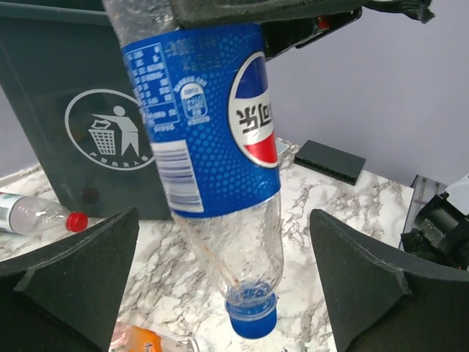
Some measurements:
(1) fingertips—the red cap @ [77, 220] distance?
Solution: about 410 millimeters
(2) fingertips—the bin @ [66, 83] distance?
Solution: about 323 millimeters
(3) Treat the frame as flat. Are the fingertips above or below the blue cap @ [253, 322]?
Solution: above
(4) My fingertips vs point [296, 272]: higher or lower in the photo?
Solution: higher
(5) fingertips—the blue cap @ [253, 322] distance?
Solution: about 61 millimeters
